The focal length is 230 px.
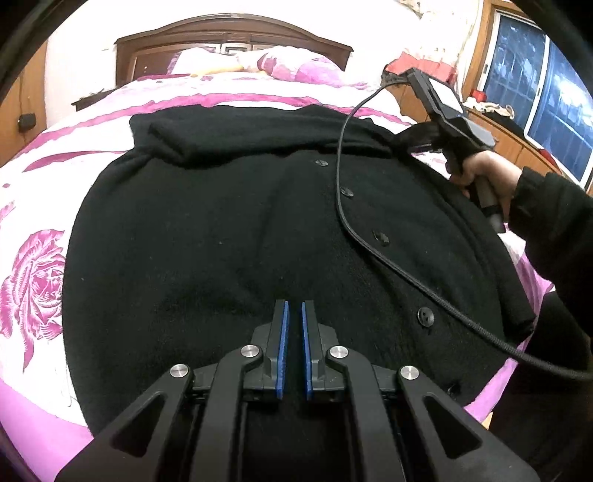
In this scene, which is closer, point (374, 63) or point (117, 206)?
point (117, 206)

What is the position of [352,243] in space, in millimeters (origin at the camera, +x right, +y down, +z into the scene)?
(36, -4, 144)

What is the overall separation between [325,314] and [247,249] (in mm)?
56

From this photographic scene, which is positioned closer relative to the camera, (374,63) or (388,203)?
(388,203)

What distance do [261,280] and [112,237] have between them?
0.321ft

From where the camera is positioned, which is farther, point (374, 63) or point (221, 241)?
point (374, 63)

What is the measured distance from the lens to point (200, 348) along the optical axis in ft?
0.284

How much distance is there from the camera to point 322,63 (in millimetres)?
819

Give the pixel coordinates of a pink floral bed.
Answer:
[33,185]

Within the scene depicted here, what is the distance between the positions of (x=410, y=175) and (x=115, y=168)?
12.47 inches

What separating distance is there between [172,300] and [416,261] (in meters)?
0.150

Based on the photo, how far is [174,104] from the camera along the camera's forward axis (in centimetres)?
39.2

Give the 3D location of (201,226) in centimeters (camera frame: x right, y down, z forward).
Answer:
(-5.7, -1.4, 13.0)

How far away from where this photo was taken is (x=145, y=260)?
0.106 meters

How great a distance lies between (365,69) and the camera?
1771mm

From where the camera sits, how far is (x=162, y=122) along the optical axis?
0.631ft

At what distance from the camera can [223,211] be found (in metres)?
0.142

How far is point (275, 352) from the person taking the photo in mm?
75
